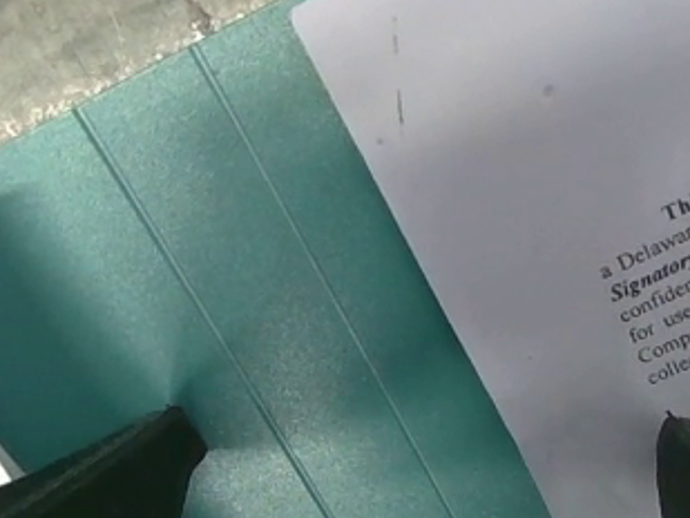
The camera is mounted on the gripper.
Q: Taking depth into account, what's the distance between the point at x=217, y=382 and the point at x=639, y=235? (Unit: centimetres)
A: Close to 7.4 centimetres.
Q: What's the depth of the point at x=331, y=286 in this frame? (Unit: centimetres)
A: 14.3 centimetres from the camera.
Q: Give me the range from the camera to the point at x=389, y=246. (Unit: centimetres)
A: I'd estimate 14.0 centimetres.
